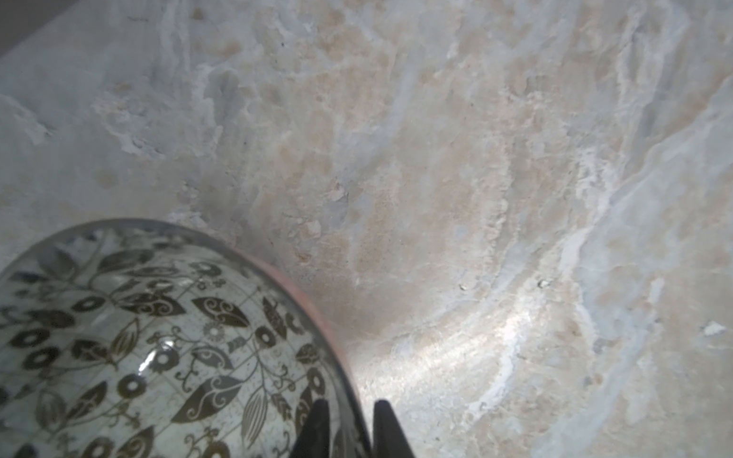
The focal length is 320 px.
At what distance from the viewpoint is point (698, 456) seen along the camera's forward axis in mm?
144

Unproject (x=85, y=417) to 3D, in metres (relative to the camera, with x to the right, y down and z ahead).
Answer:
(-0.094, 0.059, 0.102)

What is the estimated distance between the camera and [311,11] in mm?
125

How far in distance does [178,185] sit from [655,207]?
19.5 centimetres

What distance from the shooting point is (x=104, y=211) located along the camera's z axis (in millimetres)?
127

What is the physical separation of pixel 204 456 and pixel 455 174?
0.457ft

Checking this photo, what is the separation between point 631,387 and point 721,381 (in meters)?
0.039

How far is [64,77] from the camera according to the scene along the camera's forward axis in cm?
12.3

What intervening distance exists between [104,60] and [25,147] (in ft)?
0.153

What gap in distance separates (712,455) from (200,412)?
0.717 feet

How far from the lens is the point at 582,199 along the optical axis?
13.4cm

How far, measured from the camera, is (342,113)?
128 mm

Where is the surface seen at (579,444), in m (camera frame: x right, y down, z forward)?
(0.093, 0.088, 0.142)

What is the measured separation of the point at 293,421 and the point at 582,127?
15.5cm

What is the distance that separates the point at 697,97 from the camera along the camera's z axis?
13.2 centimetres

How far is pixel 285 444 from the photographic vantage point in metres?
0.116

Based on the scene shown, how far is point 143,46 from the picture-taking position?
0.404ft

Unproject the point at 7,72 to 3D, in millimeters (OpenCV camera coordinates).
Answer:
(-143, -59, 122)
